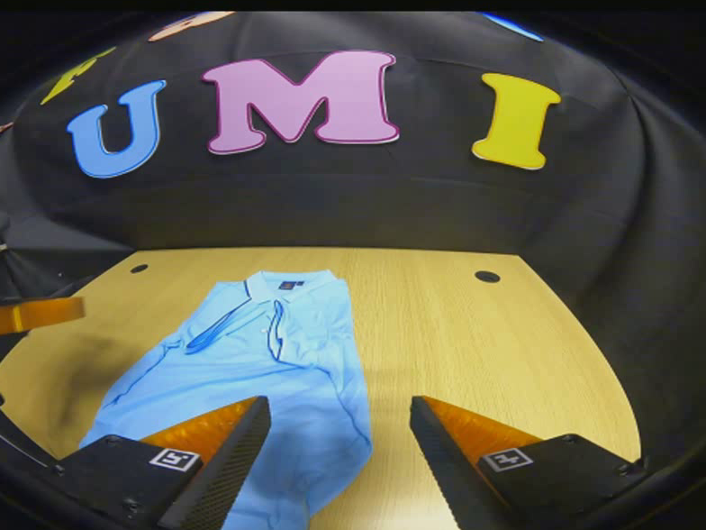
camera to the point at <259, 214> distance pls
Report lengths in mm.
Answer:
~603 millimeters
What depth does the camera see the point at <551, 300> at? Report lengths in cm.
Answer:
~47 centimeters
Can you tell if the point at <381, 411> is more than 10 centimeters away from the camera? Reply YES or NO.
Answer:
YES
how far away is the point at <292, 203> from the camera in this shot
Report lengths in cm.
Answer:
~58 centimeters
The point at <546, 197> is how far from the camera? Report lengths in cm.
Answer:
~48 centimeters
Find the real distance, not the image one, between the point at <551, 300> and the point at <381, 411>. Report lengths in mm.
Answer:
~466 millimeters
